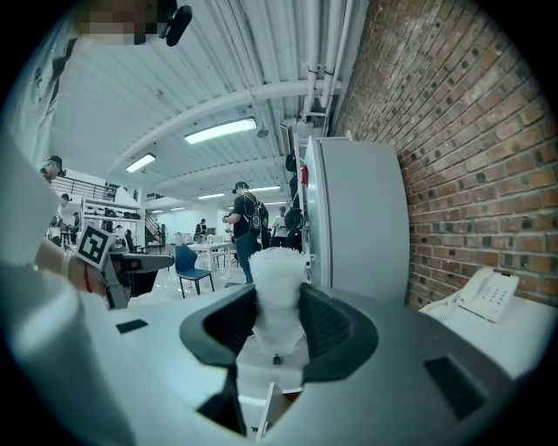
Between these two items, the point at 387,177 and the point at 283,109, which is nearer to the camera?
the point at 387,177

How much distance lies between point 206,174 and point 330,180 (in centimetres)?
376.4

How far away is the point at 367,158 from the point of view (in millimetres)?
607

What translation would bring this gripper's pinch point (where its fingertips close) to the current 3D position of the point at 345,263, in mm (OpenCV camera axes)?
(334, 153, 480)

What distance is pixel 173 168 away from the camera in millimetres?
2930

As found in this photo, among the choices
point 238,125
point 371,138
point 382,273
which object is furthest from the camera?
point 238,125

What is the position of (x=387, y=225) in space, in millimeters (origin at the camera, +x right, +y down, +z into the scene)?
(569, 20, 575)

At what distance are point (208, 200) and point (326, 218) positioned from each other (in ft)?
14.17

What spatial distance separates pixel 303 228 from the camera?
111.7 cm

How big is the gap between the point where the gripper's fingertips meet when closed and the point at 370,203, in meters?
0.70

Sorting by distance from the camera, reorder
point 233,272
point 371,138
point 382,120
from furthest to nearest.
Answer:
point 233,272
point 371,138
point 382,120

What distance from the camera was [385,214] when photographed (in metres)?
0.58

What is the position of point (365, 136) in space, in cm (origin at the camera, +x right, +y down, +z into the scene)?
(79.8, -78.1, 95.4)

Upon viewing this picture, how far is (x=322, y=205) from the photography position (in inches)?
24.21

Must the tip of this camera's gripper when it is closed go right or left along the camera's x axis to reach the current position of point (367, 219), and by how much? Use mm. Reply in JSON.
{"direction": "right", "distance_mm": 452}

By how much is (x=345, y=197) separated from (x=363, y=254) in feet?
0.98

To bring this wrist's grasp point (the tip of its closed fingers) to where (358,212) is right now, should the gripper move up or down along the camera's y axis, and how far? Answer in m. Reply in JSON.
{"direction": "up", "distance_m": 0.095}

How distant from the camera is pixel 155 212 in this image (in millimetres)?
4185

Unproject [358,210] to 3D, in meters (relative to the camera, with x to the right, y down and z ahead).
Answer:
(0.399, -0.055, 0.597)

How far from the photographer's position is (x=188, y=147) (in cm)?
229.0

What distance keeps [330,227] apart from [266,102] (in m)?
2.07

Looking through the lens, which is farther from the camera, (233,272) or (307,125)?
(233,272)

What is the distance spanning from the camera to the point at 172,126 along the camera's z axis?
1450mm

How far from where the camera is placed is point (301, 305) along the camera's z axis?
0.09 m

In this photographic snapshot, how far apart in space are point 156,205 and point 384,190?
6.22 metres

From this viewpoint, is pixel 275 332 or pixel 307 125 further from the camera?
pixel 307 125

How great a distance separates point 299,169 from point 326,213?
72.5cm
